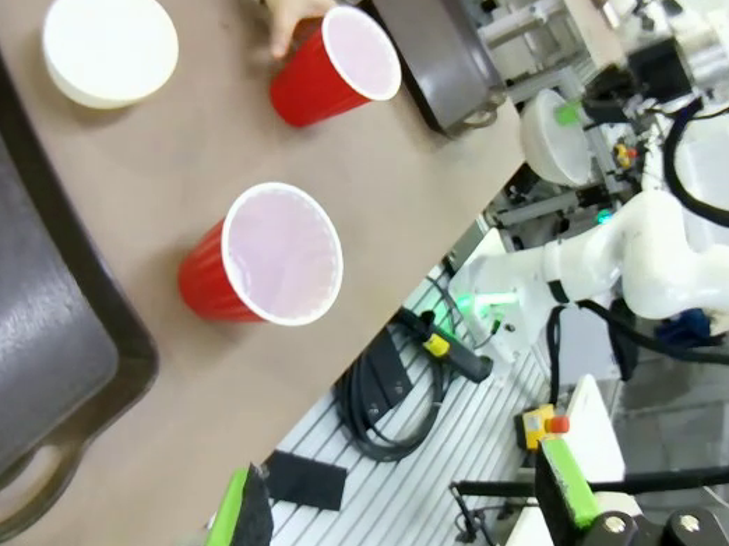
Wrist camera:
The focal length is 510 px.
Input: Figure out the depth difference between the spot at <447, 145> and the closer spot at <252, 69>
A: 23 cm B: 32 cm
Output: A
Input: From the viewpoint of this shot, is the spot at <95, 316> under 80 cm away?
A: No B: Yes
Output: B
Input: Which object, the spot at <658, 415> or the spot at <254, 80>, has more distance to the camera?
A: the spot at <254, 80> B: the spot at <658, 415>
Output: B
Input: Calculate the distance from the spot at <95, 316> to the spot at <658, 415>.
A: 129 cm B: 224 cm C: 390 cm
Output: C
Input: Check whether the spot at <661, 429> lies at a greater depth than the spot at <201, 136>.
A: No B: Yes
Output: B
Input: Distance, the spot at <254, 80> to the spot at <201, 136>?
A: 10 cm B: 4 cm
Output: A
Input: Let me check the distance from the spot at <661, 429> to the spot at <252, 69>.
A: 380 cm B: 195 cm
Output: A
